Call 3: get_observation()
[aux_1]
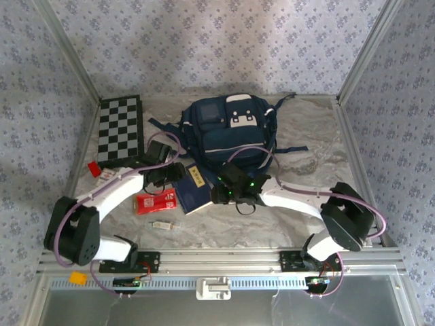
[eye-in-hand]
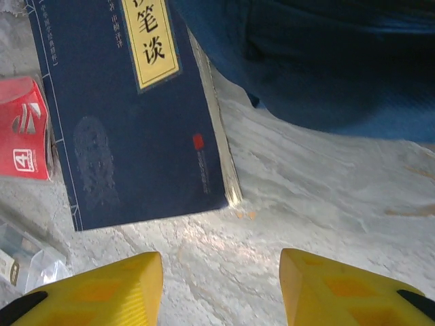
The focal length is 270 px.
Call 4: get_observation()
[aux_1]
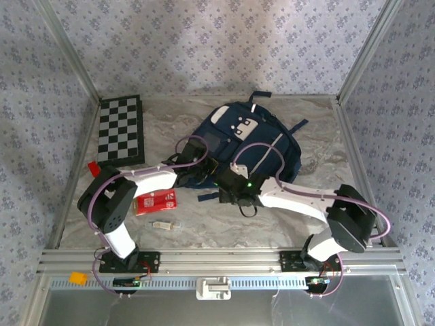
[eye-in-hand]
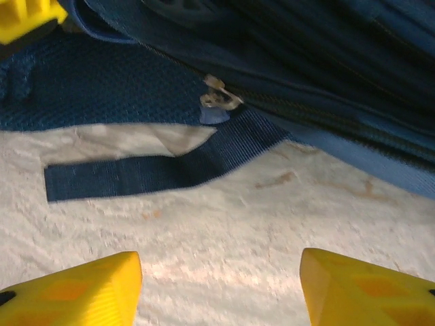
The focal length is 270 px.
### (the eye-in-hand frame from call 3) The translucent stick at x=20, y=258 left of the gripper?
Yes.

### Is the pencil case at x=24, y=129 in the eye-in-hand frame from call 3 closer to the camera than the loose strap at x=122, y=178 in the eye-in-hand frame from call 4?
No.

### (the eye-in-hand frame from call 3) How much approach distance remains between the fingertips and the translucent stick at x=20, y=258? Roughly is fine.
3 in.

